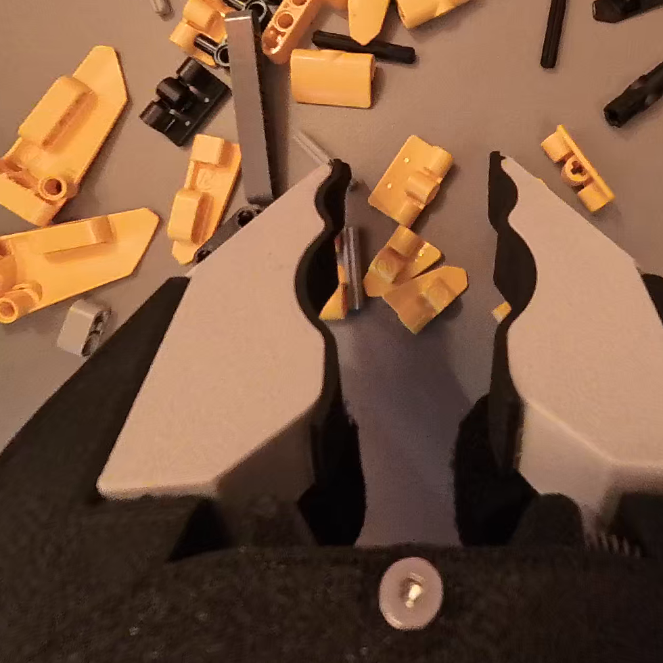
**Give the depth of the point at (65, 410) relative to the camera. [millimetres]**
Its depth is about 81 mm.

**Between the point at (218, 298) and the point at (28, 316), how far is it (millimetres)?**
I get 118 mm.

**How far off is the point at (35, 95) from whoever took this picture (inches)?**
Around 7.1 in.

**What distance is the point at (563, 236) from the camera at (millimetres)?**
Its depth is about 95 mm.

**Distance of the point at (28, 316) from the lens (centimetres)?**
It's roughly 18.6 cm from the lens.

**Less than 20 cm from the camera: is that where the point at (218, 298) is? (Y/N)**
Y.

